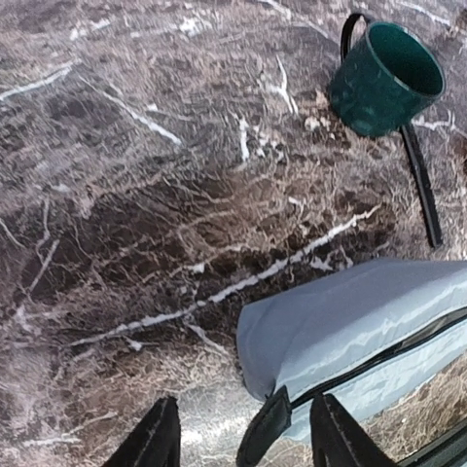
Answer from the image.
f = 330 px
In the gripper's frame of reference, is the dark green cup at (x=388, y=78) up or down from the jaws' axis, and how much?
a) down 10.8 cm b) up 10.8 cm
b
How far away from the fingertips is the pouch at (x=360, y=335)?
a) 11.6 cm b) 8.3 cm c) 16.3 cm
b
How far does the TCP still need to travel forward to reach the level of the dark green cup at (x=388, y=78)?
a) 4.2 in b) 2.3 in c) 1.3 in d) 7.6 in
d
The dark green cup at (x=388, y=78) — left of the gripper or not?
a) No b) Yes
a
